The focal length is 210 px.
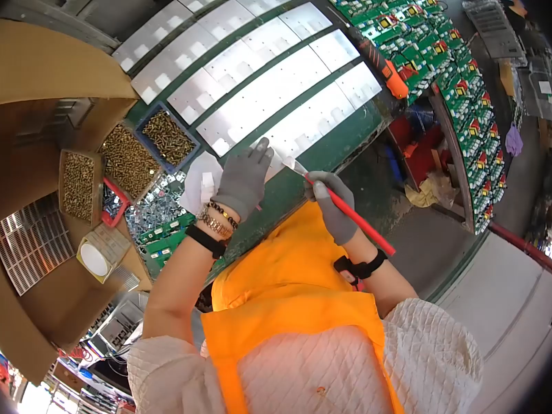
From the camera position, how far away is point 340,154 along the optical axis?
0.49 metres

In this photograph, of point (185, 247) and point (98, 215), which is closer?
point (185, 247)

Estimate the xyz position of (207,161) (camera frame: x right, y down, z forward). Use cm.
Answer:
(-15.5, -10.3, 45.4)

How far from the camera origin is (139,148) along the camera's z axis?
0.40 m

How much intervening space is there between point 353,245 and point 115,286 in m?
0.72

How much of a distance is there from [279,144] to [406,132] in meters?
0.89

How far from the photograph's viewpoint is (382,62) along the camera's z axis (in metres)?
0.39

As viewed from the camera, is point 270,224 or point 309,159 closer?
point 309,159

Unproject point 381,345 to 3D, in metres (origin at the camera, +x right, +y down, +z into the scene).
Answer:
(0.121, 0.157, 0.181)

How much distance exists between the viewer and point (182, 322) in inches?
10.89

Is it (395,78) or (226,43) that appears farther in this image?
(395,78)

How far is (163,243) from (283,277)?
1.050 ft

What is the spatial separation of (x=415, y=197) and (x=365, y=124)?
914 millimetres

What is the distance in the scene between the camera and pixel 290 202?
52.5cm

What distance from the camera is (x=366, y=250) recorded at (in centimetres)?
37.5

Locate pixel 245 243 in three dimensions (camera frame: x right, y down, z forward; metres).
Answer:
(-0.077, 0.093, 0.537)

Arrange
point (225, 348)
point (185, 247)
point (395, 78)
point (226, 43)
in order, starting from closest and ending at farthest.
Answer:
point (225, 348) < point (185, 247) < point (226, 43) < point (395, 78)

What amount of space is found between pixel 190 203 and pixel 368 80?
506 mm

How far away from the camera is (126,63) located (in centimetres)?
31.5

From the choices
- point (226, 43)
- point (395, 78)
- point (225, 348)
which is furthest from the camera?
point (395, 78)

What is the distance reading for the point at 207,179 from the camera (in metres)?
0.46

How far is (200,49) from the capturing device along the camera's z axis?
347 mm

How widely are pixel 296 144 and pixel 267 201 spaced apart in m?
0.15
